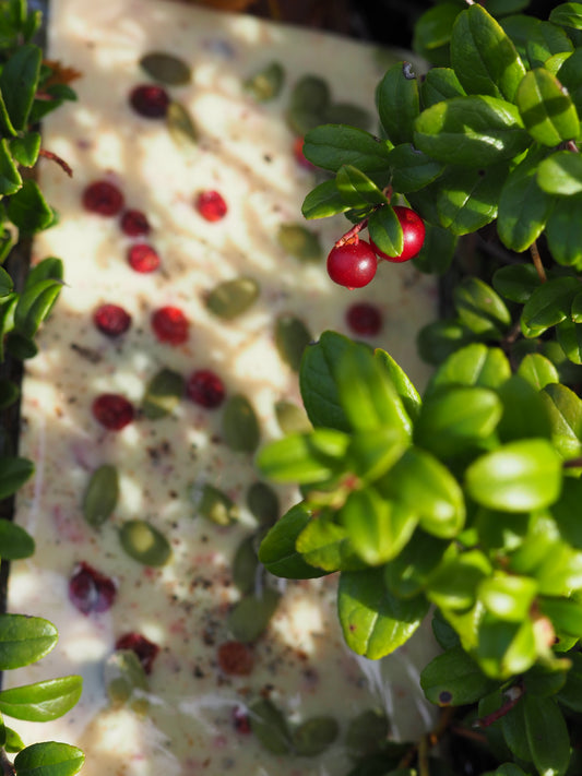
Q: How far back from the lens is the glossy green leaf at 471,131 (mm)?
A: That's 160 millimetres.
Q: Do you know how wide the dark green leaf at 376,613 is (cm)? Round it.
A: Around 1 centimetre across.
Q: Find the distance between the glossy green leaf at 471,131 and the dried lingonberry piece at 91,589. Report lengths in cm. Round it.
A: I'd say 11 centimetres.
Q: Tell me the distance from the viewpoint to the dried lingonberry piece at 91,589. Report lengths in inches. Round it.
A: 8 inches.
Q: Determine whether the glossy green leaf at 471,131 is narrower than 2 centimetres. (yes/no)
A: Yes.
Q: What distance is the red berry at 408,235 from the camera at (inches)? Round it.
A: Depth: 7 inches.
